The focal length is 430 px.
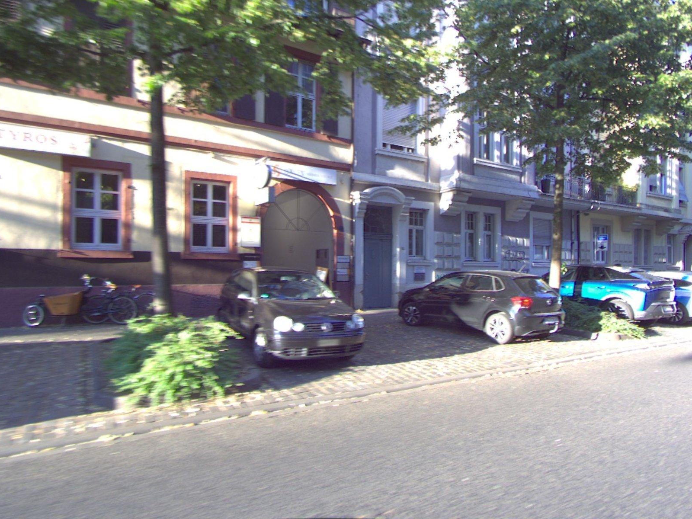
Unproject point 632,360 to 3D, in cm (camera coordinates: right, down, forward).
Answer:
(492, 166, 744)

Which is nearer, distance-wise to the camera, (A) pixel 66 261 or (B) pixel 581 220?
(A) pixel 66 261

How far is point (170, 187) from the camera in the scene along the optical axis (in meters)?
10.9

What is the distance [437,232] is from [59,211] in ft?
38.7

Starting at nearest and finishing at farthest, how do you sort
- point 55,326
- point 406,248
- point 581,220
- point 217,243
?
point 55,326 < point 217,243 < point 406,248 < point 581,220

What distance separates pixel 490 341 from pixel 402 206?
22.9 ft

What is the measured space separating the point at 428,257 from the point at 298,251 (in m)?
4.93

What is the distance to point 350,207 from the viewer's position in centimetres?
1387

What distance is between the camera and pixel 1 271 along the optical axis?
29.9ft

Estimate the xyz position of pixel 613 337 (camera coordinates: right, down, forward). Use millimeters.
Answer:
(5956, 1671, 9677)

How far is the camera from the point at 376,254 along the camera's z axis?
14936 millimetres

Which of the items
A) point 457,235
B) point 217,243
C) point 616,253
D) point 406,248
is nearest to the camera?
point 217,243

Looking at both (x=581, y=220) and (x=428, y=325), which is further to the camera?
(x=581, y=220)

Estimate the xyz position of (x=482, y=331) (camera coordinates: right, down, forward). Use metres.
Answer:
(3.10, 1.59, 9.83)

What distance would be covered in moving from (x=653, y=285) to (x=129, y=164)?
1359 centimetres

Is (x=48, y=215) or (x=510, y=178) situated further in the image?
(x=510, y=178)

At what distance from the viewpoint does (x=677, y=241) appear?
2620 centimetres

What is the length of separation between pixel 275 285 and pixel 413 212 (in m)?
10.8

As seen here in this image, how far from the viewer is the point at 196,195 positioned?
1424 cm

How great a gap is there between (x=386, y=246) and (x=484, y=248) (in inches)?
202

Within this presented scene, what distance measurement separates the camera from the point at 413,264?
15405 mm

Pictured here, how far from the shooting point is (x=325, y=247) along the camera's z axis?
14.6 metres

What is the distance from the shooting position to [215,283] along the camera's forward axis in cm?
1154
